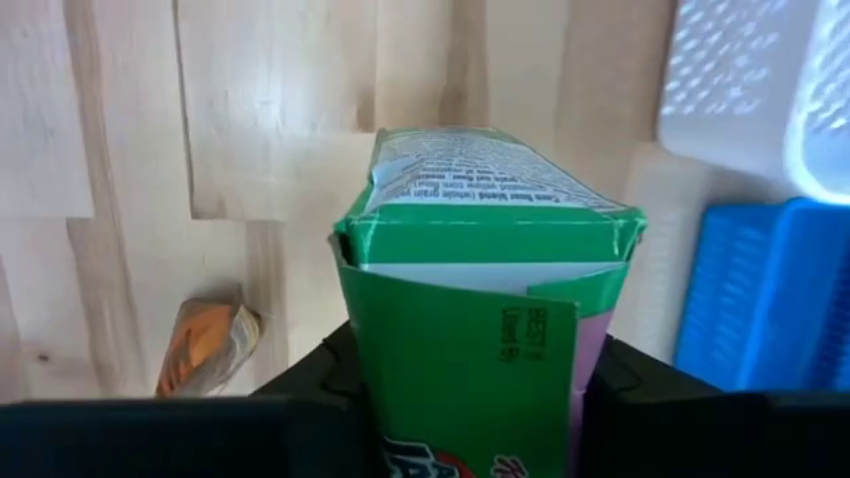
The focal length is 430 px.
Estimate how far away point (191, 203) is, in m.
0.206
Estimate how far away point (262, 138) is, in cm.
20.1
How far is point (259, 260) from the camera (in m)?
0.216
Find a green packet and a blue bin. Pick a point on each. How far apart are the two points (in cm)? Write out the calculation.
Green packet: at (482, 246), depth ≈ 5.7 cm
Blue bin: at (736, 323), depth ≈ 20.2 cm
Offset across the image ≈ 14.6 cm
Depth offset = 20.2 - 5.7 = 14.5 cm
Distance = √(offset across the image² + depth offset²) = √(14.6² + 14.5²) = 20.6 cm
